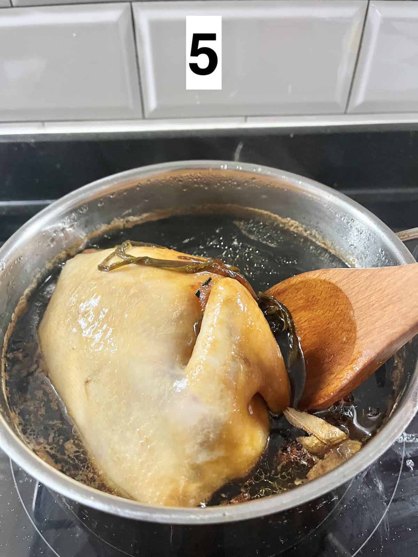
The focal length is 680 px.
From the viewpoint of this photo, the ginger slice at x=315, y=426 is 388 millimeters away.
